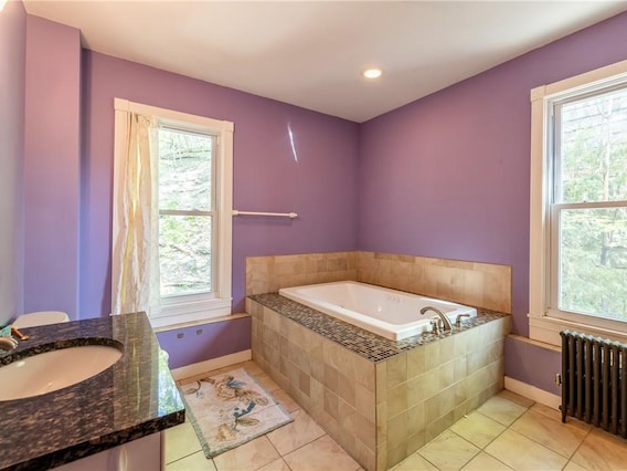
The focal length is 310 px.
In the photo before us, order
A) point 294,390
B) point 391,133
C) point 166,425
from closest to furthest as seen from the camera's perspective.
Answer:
1. point 166,425
2. point 294,390
3. point 391,133

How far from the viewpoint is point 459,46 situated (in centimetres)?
209

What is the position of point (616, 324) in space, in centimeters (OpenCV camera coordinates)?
(184, 54, 179)

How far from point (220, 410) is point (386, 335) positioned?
1240 millimetres

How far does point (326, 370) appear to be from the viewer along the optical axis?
73.9 inches

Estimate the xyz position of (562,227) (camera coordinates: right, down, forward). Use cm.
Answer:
(171, -6, 204)

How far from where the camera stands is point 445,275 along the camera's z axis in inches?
106

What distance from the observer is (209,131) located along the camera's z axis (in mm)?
2776

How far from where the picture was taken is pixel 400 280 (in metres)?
3.14

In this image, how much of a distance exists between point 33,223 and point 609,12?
3.64 metres

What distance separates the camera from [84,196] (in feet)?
7.51

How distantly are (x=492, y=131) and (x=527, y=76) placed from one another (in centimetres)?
40

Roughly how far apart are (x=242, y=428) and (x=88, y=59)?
107 inches

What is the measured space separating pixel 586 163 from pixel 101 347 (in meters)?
2.84

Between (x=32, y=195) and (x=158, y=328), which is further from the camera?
(x=158, y=328)

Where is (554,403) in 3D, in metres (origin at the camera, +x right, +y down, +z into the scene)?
(1.62, 1.12, 2.00)

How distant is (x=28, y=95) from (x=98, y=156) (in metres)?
0.49

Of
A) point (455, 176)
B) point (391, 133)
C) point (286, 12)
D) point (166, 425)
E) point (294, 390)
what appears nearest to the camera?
point (166, 425)

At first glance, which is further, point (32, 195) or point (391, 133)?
point (391, 133)

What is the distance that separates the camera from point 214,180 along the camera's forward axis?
9.33 ft

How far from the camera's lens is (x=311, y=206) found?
132 inches

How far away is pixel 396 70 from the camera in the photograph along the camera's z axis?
95.3 inches

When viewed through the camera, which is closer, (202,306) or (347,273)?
(202,306)
